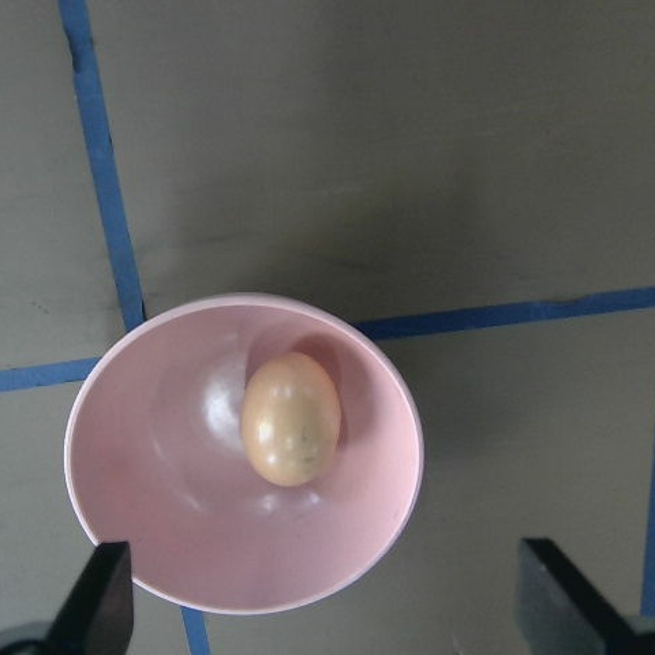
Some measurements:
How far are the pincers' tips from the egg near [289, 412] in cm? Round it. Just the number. 10
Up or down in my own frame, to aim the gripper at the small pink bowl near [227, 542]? down
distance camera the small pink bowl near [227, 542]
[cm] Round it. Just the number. 27
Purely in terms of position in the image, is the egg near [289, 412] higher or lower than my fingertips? higher
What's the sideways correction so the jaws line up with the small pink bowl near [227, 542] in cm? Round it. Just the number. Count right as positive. -3
